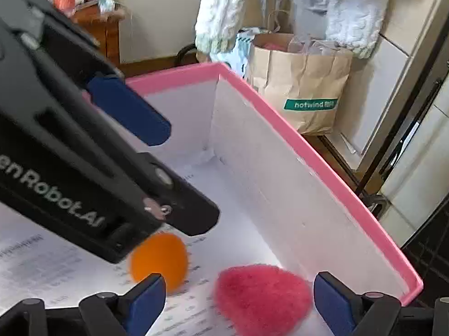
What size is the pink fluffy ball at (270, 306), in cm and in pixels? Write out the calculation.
True size ≈ 6.0 cm
Edges: (231, 267), (293, 329)
Apparent size = √((293 - 231)² + (329 - 267)²) = 88 px
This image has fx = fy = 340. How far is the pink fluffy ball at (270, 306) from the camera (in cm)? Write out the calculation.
Depth = focal length · true size / apparent size = 340 · 6.0 / 88 = 23.2 cm
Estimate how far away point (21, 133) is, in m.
0.059
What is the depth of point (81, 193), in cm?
8.0
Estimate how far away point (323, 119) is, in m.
1.090
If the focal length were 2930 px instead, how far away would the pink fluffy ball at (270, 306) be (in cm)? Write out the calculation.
Depth = focal length · true size / apparent size = 2930 · 6.0 / 88 = 199.8 cm
